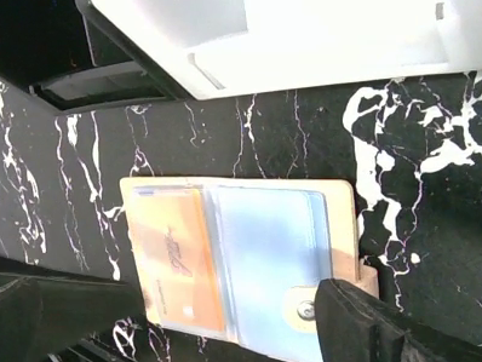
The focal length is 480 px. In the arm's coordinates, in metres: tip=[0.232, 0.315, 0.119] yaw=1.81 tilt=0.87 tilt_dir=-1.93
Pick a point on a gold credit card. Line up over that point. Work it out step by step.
Gold credit card: pixel (168, 228)
Spot straight below the gripper: (334, 205)
Error right in the image: about -0.102 m
Error up in the image: about -0.041 m
Image right, in the arm's axes = (cos(yaw), sin(yaw)) = (cos(1.81), sin(1.81)) = (-0.237, 0.972)
Image up, in the arm's axes = (-sin(yaw), cos(yaw)) = (-0.972, -0.237)
Move = error right * image right + error up * image up = -0.102 * (-0.237, 0.972) + (-0.041) * (-0.972, -0.237) = (0.064, -0.089) m
Goal = tip + move = (0.232, 0.315) + (0.064, -0.089) = (0.296, 0.226) m
Distance to move = sqrt(0.064^2 + (-0.089)^2) = 0.110 m
Lined up before moving (within 0.02 m)? 0.110 >= 0.02, so no
